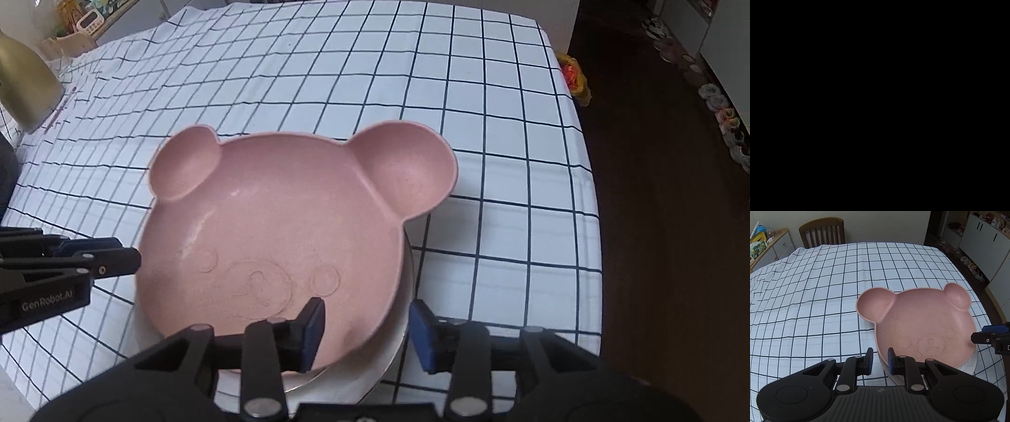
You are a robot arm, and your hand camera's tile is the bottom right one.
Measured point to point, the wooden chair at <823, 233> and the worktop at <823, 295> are 94 cm apart.
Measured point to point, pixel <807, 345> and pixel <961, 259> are 256 cm apart.
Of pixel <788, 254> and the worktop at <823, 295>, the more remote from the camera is pixel <788, 254>.
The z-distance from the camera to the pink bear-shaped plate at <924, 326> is 23 cm.
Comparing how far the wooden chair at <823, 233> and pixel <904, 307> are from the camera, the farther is the wooden chair at <823, 233>.
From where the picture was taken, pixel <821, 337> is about 24 cm away.
